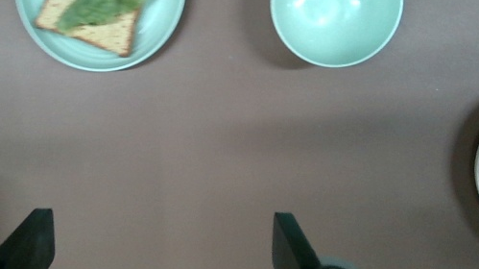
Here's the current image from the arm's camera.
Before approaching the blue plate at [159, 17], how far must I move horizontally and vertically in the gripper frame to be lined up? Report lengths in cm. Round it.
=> It's 2 cm to the left and 12 cm up in the gripper's frame.
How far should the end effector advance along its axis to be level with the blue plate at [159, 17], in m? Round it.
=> About 0.29 m, forward only.
